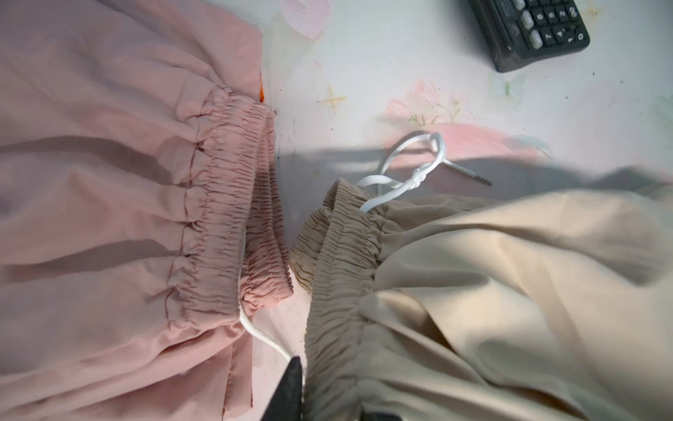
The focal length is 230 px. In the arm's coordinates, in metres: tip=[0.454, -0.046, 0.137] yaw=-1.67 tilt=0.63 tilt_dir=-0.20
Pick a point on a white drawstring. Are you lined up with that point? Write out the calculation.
White drawstring: at (438, 145)
Where the gripper would land if lowered vertically: (326, 364)
Offset right in the picture: about 0.125 m
Offset up in the picture: about 0.150 m
Picture right, in the arm's axes = (cos(yaw), sin(yaw)) = (cos(-1.67), sin(-1.67)) = (-0.099, -0.995)
Picture up, in the arm's axes = (-sin(yaw), cos(yaw)) = (0.995, -0.099)
Move = offset right * picture right + offset up * picture up = 0.125 * (-0.099, -0.995) + 0.150 * (0.995, -0.099) = (0.137, -0.139) m
New position = tip + move = (0.454, -0.046) + (0.137, -0.139) = (0.591, -0.185) m
Length of the move = sqrt(0.137^2 + (-0.139)^2) = 0.195 m
Lined up (within 0.02 m)? 0.195 >= 0.02, so no
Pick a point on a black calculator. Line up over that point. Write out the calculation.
Black calculator: at (531, 31)
Where the gripper would land if lowered vertically: (326, 364)
Offset right in the picture: about 0.218 m
Offset up in the picture: about 0.257 m
Picture right, in the arm's axes = (cos(yaw), sin(yaw)) = (cos(-1.67), sin(-1.67)) = (-0.099, -0.995)
Picture up, in the arm's axes = (-sin(yaw), cos(yaw)) = (0.995, -0.099)
Move = offset right * picture right + offset up * picture up = 0.218 * (-0.099, -0.995) + 0.257 * (0.995, -0.099) = (0.234, -0.242) m
New position = tip + move = (0.454, -0.046) + (0.234, -0.242) = (0.688, -0.288) m
Length of the move = sqrt(0.234^2 + (-0.242)^2) = 0.337 m
Lined up before moving (within 0.02 m)? 0.337 >= 0.02, so no
